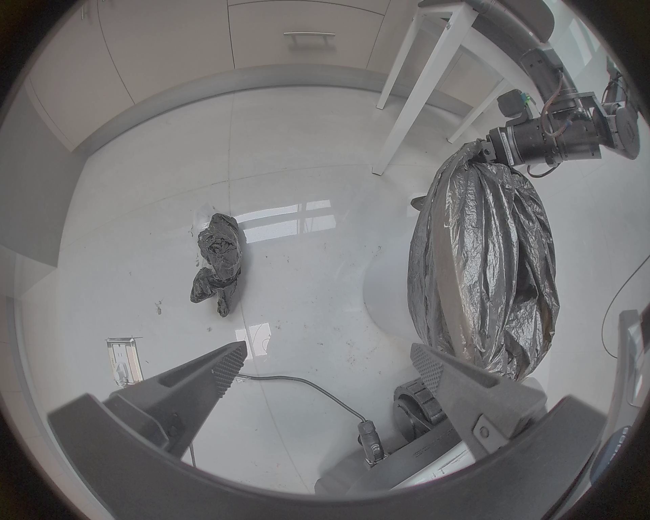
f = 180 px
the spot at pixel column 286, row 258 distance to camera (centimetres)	33.6
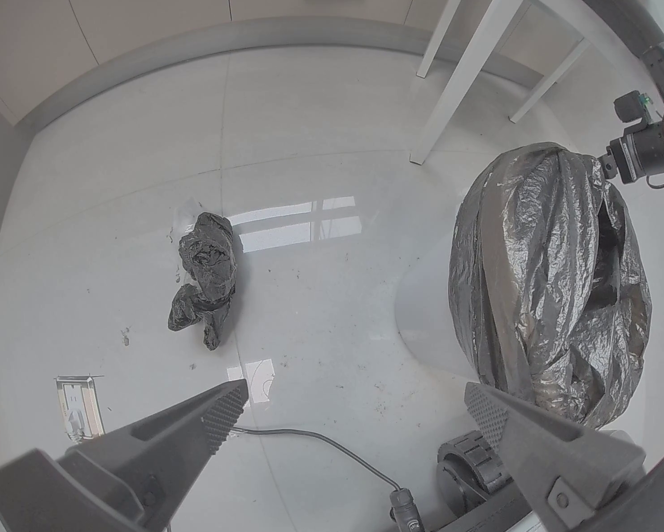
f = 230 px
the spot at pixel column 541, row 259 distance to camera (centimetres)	9.7
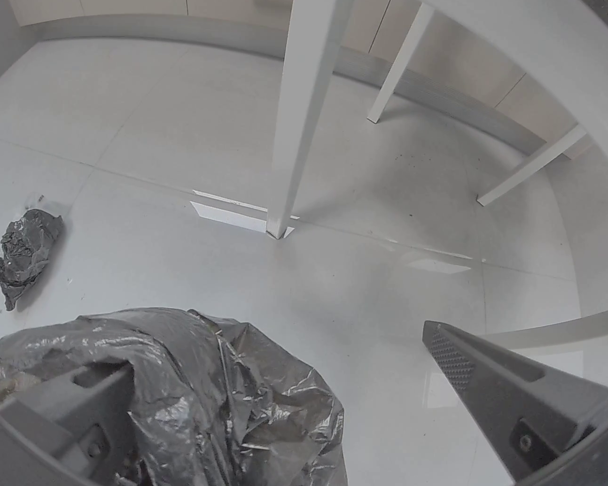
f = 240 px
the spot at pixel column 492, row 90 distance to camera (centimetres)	43.8
